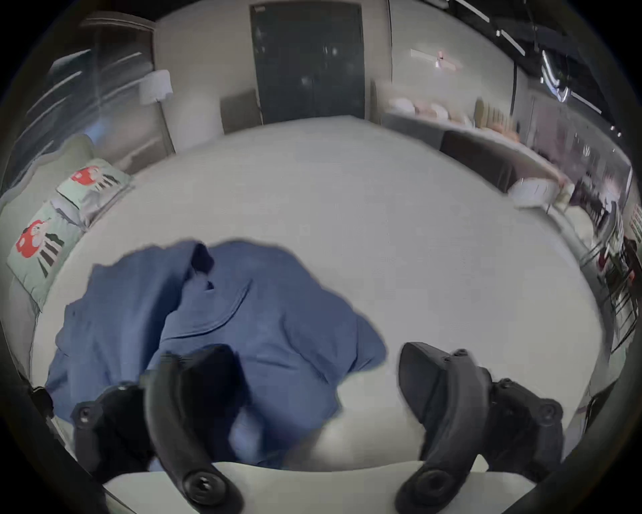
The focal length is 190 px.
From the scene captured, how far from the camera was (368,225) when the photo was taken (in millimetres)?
218

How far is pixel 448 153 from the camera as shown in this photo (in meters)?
1.183

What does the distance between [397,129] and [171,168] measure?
2283mm

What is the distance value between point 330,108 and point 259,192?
106.07 inches

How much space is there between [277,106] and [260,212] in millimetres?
2633

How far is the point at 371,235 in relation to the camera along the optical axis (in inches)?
8.09

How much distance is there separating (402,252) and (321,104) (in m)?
2.803

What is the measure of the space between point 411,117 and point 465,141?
84.2 cm

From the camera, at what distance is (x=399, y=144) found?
0.495 metres

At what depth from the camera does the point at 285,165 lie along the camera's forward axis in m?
0.376

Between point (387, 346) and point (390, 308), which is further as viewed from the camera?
point (390, 308)

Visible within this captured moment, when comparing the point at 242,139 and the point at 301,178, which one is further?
the point at 242,139

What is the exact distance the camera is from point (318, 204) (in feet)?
0.836

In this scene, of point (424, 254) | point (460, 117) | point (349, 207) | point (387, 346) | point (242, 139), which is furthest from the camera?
point (460, 117)

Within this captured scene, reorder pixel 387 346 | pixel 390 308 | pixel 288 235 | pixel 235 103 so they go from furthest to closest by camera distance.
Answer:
pixel 235 103 > pixel 288 235 > pixel 390 308 > pixel 387 346

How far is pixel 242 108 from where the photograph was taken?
1.343 m

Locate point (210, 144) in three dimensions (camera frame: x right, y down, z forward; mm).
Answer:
(-593, -610, 792)

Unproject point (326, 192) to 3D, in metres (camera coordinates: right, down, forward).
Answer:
(0.009, -0.100, 0.277)

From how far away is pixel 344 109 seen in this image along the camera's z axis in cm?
215.3

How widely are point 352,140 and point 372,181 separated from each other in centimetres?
31.5

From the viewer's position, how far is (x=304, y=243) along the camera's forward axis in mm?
201

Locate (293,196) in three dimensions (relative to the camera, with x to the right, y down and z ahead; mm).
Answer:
(-41, -91, 273)

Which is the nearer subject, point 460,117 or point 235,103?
point 235,103
